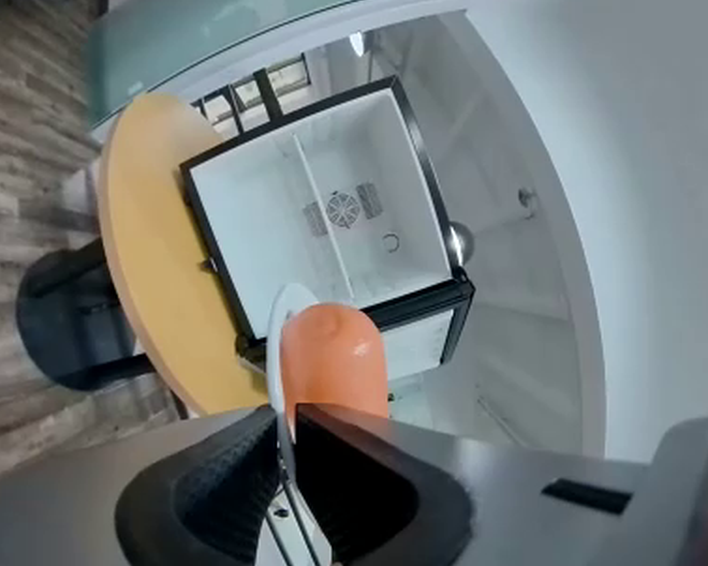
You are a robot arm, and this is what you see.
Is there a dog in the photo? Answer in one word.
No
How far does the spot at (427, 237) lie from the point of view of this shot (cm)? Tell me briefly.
The depth is 58.9 centimetres.
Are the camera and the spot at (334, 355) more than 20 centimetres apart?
no
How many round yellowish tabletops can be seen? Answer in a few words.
Just one
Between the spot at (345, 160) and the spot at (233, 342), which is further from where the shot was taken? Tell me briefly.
I'd go with the spot at (345, 160).
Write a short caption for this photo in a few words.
Gripper above an open white, black-edged container
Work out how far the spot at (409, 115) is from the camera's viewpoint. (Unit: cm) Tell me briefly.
That's 48.2 centimetres.
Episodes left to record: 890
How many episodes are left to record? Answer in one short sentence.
There are 890 episodes left to record.
